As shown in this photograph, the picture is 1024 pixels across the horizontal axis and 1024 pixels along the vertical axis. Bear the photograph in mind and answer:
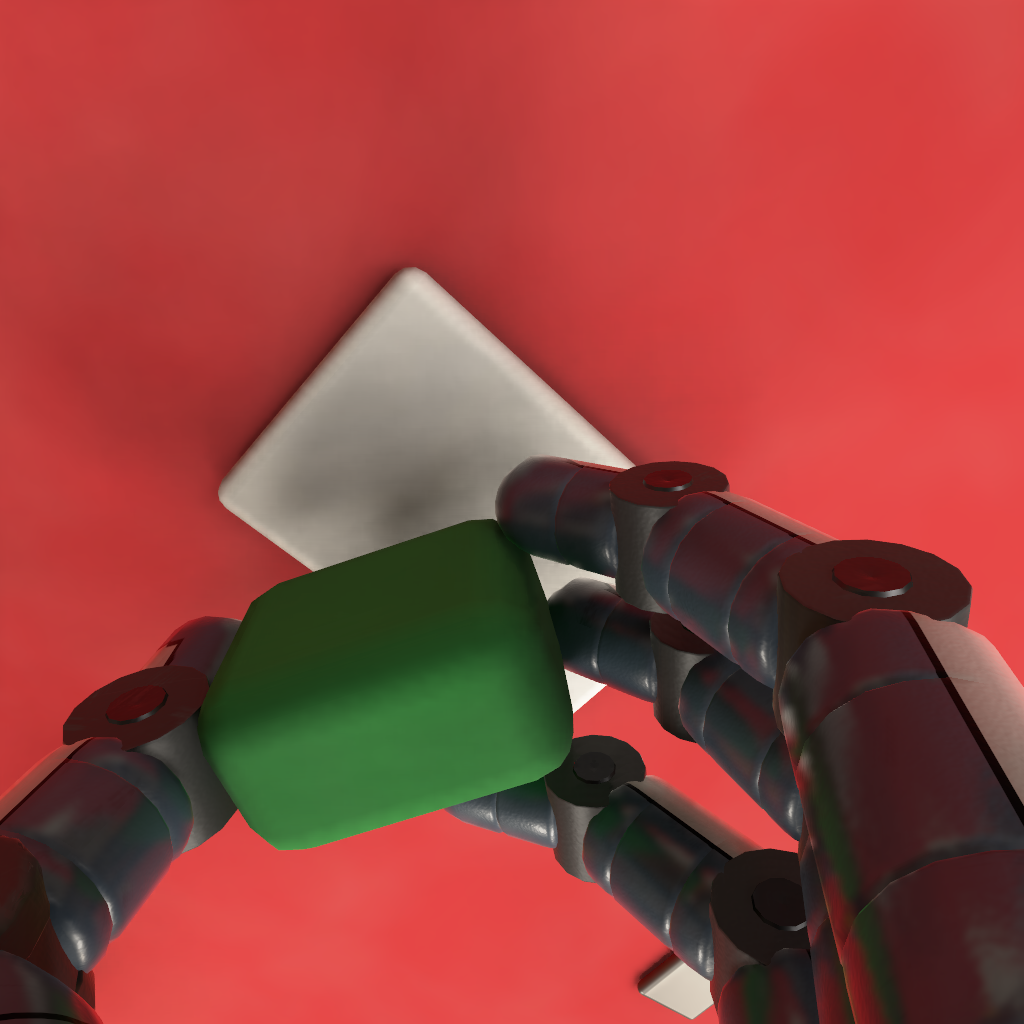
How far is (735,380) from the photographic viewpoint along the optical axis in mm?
149

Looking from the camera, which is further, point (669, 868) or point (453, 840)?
point (453, 840)

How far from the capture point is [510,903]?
0.206 m

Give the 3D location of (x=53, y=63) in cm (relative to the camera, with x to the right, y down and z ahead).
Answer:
(-7.3, -7.2, 12.4)

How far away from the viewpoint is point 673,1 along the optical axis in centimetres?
12.4

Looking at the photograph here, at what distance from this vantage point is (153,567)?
0.532ft

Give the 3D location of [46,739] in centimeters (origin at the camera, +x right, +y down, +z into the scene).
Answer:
(-10.8, 5.3, 17.9)

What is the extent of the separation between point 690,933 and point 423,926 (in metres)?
0.132

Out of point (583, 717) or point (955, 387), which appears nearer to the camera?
point (955, 387)

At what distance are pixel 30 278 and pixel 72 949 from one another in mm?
110

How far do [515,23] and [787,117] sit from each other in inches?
1.88

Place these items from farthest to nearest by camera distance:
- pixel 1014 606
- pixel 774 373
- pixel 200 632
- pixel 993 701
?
pixel 1014 606, pixel 774 373, pixel 200 632, pixel 993 701

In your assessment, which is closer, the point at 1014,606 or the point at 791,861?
the point at 791,861

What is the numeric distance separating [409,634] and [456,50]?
0.308ft

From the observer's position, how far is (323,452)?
14.4cm

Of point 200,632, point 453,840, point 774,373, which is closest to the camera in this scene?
point 200,632

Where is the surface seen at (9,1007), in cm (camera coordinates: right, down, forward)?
(-4.4, 4.4, 6.9)

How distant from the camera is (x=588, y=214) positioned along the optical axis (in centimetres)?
13.6

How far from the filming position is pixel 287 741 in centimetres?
10.0

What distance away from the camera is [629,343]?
14.6cm

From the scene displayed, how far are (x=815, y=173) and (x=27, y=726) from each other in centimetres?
20.1

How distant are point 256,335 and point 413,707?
80mm

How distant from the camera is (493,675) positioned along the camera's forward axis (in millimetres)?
99
